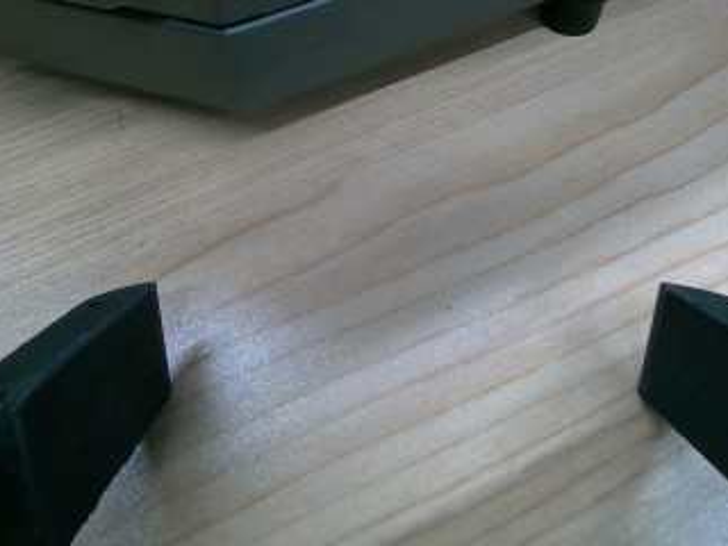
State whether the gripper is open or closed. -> Open
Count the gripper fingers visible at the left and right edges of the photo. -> Two
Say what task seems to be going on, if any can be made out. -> No clear task; nothing is being held
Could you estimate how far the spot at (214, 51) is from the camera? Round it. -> 14 cm
